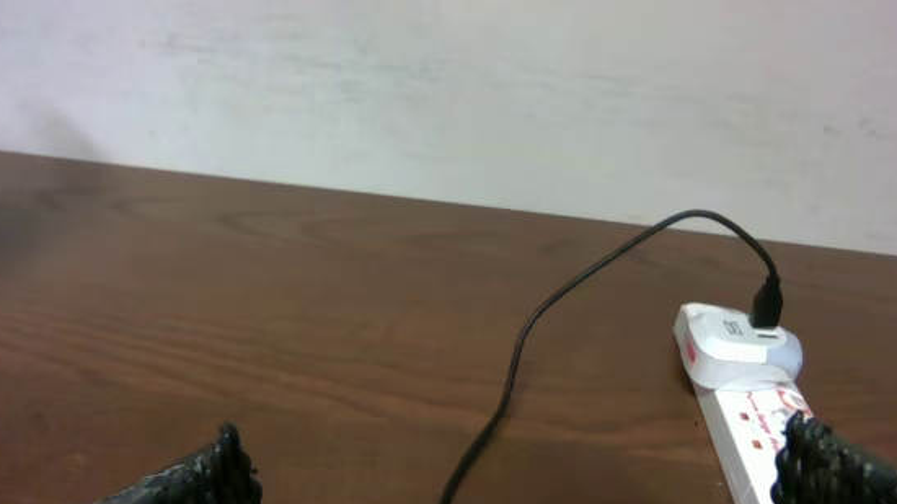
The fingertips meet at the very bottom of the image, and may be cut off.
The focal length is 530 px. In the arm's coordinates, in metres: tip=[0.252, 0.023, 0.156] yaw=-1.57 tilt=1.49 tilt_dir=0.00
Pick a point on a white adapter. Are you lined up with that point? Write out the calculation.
White adapter: at (744, 359)
Spot straight below the gripper: below the picture
Offset right in the picture ≈ 0.155 m
Offset up in the picture ≈ 0.200 m
Picture right, in the arm's axes = (cos(yaw), sin(yaw)) = (cos(-1.57), sin(-1.57)) = (0.001, -1.000)
Picture up, in the arm's axes = (-sin(yaw), cos(yaw)) = (1.000, 0.001)
Move = offset right × picture right + offset up × picture up = 0.155 × (0.001, -1.000) + 0.200 × (1.000, 0.001) = (0.200, -0.155) m
Target = tip + move = (0.252, 0.023) + (0.200, -0.155) = (0.452, -0.132) m
Distance to move = √(0.200² + (-0.155)²) = 0.253 m
Lined up (within 0.02 m)? 0.253 ≥ 0.02, so no
